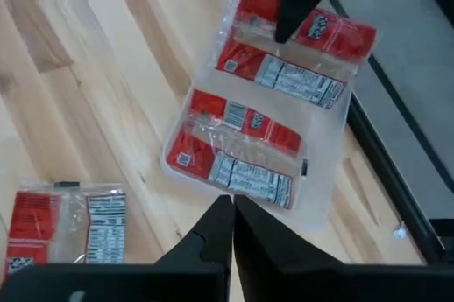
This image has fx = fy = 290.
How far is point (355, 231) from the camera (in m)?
0.379
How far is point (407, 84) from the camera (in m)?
1.765
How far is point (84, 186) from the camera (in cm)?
30.1
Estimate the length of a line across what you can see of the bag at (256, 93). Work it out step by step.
Real size ≈ 22.5 cm
Edge pixels: (202, 72), (343, 127)
Apparent size = √((343 − 202)² + (127 − 72)²) = 151 px
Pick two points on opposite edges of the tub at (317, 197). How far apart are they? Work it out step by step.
Real size ≈ 23.2 cm
Edge pixels: (198, 74), (344, 131)
Apparent size = √((344 − 198)² + (131 − 74)²) = 157 px
